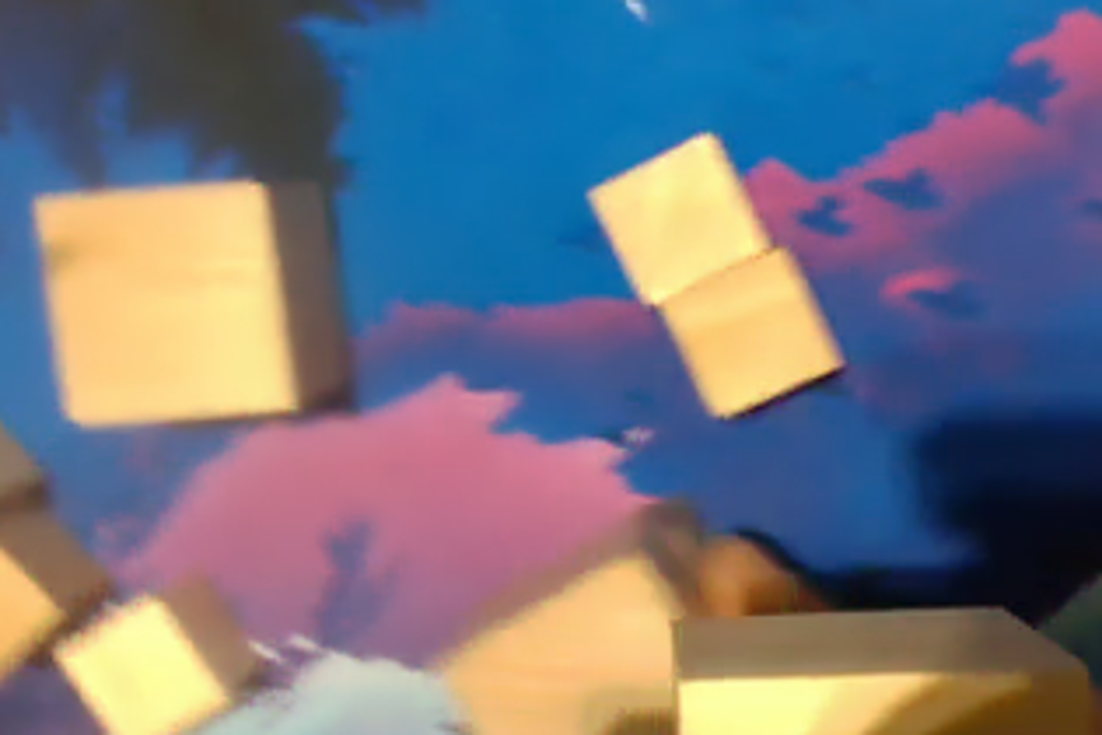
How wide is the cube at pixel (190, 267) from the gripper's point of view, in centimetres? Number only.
6.5
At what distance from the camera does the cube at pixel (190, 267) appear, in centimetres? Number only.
34.2
